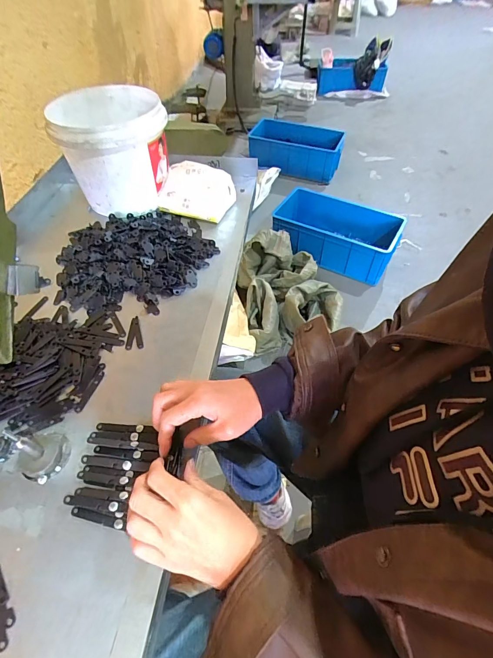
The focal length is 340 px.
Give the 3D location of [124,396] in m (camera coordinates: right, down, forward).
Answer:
(-0.144, 0.080, 0.397)

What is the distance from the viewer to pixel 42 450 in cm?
34.7

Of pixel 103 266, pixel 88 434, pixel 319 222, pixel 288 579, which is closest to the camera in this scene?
pixel 288 579

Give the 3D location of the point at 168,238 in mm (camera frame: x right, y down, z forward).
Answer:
(-129, -150, 561)

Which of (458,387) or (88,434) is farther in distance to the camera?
(88,434)

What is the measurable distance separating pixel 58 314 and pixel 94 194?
0.245 m

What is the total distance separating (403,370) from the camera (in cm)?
26.6

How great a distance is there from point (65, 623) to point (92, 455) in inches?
5.26

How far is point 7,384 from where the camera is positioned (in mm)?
399

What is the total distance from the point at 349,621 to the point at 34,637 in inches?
9.78

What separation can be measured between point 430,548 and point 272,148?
2298mm

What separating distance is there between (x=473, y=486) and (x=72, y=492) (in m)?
0.337

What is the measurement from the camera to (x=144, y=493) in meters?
0.285

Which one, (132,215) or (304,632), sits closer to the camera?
(304,632)

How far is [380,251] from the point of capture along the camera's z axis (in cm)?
150.3

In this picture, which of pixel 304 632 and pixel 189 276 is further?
pixel 189 276

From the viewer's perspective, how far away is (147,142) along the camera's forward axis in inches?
21.48

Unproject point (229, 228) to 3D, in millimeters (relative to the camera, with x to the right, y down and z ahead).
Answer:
(-30, -180, 603)

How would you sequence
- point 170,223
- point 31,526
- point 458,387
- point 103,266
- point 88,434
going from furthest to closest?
point 170,223 > point 103,266 > point 88,434 > point 31,526 > point 458,387

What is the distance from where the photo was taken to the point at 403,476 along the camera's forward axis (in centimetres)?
23.7

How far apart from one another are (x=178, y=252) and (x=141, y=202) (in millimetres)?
150

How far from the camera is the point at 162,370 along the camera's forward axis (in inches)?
16.51

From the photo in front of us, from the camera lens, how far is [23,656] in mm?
262
